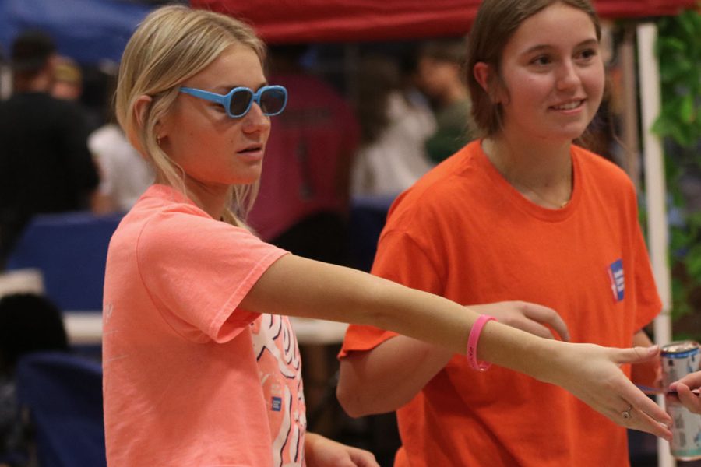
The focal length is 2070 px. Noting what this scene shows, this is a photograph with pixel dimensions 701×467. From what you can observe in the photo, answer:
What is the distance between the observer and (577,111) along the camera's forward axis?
448 cm

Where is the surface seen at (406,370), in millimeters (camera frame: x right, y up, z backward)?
(119, -290, -4371)

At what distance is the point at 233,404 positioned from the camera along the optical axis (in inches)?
142

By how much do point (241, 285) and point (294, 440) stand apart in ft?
2.06

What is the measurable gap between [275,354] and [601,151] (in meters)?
2.11

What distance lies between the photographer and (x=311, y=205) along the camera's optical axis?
418 inches

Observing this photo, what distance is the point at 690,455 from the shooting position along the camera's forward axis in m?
4.28

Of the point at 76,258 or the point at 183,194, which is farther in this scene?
the point at 76,258

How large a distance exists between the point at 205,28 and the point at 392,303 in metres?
0.77

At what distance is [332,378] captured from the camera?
35.0 feet

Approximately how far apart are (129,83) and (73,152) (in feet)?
32.5

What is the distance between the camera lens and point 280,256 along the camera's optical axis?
349 cm

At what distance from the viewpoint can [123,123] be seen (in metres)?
4.09

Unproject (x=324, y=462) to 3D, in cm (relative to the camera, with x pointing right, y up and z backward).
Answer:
(-5, -48, -436)

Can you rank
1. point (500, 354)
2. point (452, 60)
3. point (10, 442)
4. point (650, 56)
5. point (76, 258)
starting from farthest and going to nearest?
point (452, 60), point (76, 258), point (10, 442), point (650, 56), point (500, 354)

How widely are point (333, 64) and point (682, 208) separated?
56.3 ft

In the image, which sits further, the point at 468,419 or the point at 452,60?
the point at 452,60

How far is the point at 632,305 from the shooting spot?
4910 millimetres

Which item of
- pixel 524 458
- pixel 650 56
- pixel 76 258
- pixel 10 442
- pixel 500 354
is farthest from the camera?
pixel 76 258

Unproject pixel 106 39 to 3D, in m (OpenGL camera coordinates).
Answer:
(-2.11, 1.68, -17.94)

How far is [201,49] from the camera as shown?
3.85m

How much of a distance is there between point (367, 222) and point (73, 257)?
2.43 meters

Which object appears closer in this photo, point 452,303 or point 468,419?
point 452,303
